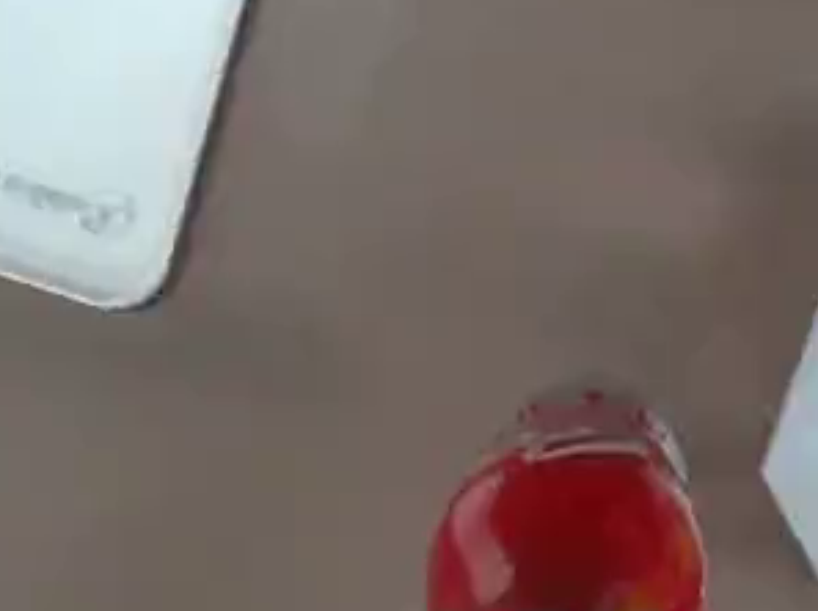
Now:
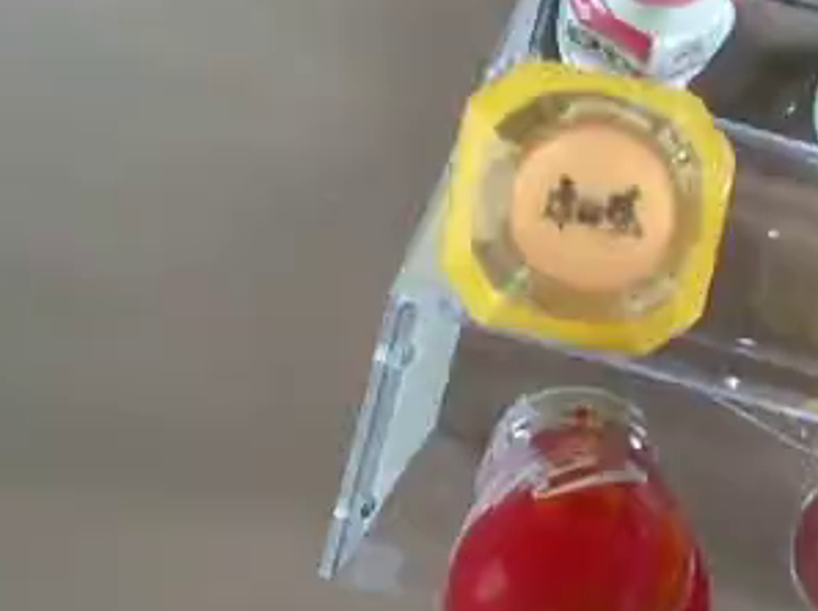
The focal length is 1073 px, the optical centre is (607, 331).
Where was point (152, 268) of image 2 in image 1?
[544, 339]
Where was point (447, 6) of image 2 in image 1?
[802, 139]
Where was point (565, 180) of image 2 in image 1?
out of view
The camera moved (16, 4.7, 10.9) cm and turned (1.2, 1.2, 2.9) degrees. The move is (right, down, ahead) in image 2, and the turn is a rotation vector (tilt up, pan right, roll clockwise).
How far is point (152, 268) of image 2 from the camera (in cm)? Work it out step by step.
Match in image 1: (544, 339)
Lens distortion: small
Without the rotation = (544, 339) rotated by (-1.2, -1.2, -2.9) degrees = (522, 365)
Parallax in x = 522 - 152 = 370 px
Pixels from centre = 522 - 607 = -85 px
Depth = (focal length * move right - pixels from centre * move ahead) / parallax = (1073 * 16 - (-85) * 10.9) / 370 = (17168 - (-926.5)) / 370 = 18094.5 / 370 = 48.9 cm
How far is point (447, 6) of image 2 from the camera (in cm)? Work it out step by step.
Match in image 1: (802, 139)
Lens distortion: small
Without the rotation = (802, 139) rotated by (-1.2, -1.2, -2.9) degrees = (769, 154)
Parallax in x = 769 - 447 = 322 px
Pixels from centre = 769 - 607 = 162 px
Depth = (focal length * move right - pixels from centre * move ahead) / parallax = (1073 * 16 - 162 * 10.9) / 322 = (17168 - 1765.8) / 322 = 15402.2 / 322 = 47.8 cm
